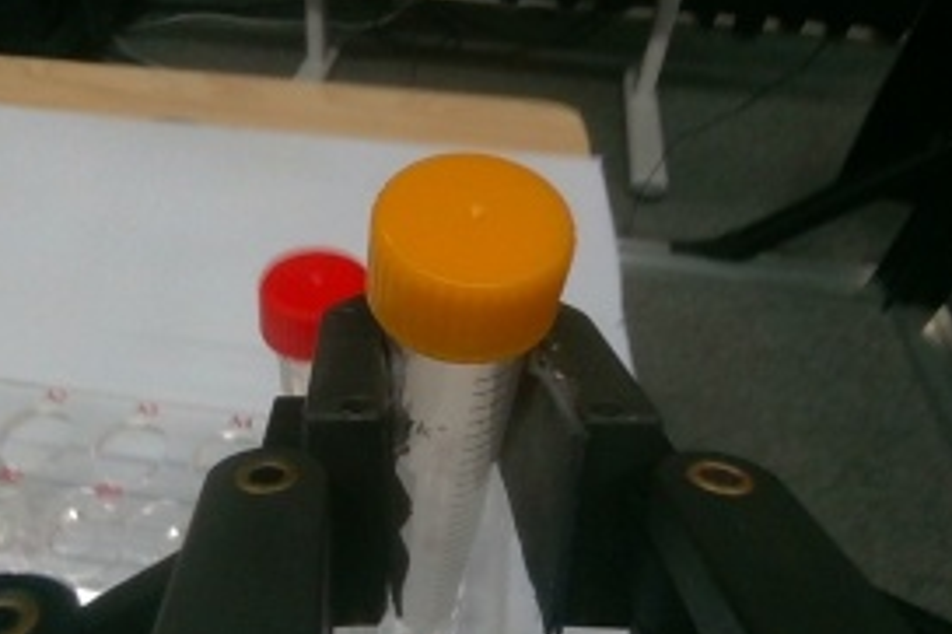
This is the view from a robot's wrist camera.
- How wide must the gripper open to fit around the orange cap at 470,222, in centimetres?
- Approx. 1.7 cm.
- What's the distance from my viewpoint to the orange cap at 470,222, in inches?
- Approx. 2.6 in.
